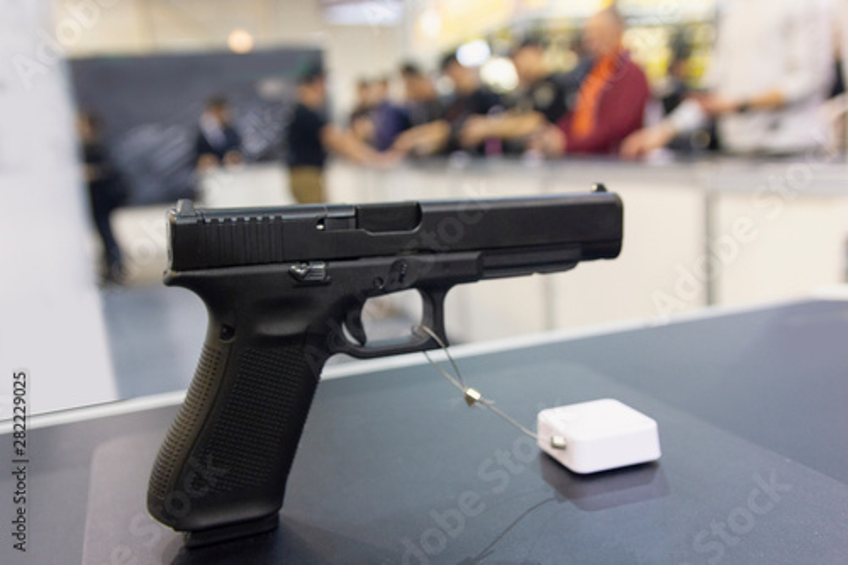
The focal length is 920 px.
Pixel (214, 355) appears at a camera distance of 205.6cm.
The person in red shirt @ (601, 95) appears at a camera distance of 482.0cm.
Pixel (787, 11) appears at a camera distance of 426.3cm.
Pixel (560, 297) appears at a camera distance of 468.5cm.
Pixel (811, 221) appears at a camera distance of 348.1cm.
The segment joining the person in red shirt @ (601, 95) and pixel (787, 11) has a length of 97.8cm.
